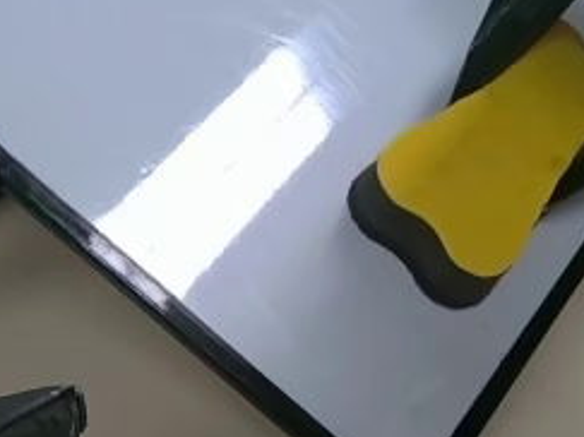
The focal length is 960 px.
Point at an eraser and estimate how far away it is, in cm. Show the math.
Position in the image: (491, 181)
Endpoints: (445, 109), (546, 205)
Apparent span = √((546 − 445)² + (205 − 109)²) = 139 px
True span ≈ 2.9 cm
Distance from the camera = focal length × true span ÷ apparent span = 960 × 2.9 ÷ 139 = 20.0 cm
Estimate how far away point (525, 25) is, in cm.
19.8
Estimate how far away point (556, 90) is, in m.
0.204
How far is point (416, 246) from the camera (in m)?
0.192
